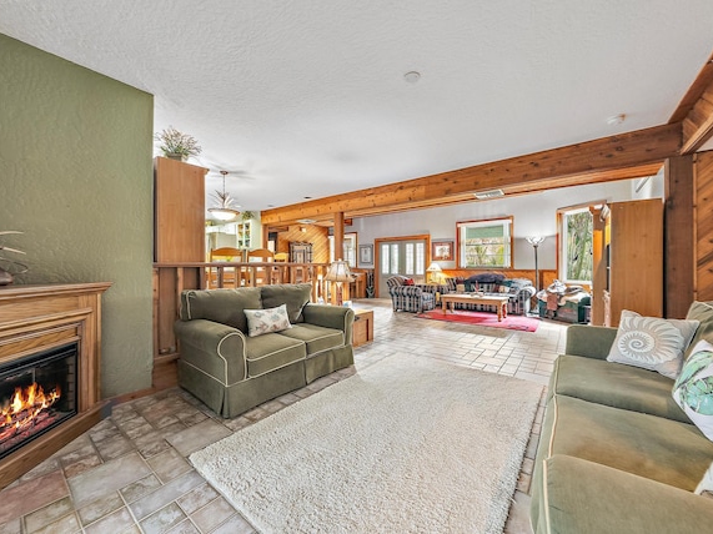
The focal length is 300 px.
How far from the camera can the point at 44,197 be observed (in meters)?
2.08

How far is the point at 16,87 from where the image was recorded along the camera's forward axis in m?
1.98

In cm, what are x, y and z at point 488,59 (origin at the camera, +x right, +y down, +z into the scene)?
(94, -148, 212)

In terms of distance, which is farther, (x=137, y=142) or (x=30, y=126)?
(x=137, y=142)

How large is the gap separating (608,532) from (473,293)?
21.5 ft

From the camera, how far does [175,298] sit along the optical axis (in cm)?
299

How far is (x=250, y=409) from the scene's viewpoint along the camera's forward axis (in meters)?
2.34

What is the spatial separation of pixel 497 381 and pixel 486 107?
103 inches

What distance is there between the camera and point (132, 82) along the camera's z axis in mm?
2399

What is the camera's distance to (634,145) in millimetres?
3247

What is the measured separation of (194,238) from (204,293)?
0.65m

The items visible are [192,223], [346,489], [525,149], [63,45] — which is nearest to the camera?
[346,489]

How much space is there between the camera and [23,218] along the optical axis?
200 cm

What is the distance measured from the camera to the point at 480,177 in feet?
14.3

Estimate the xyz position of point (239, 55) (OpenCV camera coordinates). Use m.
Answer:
(-0.82, -1.48, 2.08)

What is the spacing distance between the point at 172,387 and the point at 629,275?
489cm

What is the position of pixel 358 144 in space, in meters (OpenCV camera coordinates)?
(0.03, -1.49, 3.59)

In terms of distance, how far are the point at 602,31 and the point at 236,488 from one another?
11.2 ft

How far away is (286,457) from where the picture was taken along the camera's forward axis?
178 centimetres

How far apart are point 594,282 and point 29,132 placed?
614cm

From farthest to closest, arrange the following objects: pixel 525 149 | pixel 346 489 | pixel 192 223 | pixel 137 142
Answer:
1. pixel 525 149
2. pixel 192 223
3. pixel 137 142
4. pixel 346 489

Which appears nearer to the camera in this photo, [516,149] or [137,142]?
[137,142]

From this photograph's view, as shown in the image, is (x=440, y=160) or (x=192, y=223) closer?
(x=192, y=223)
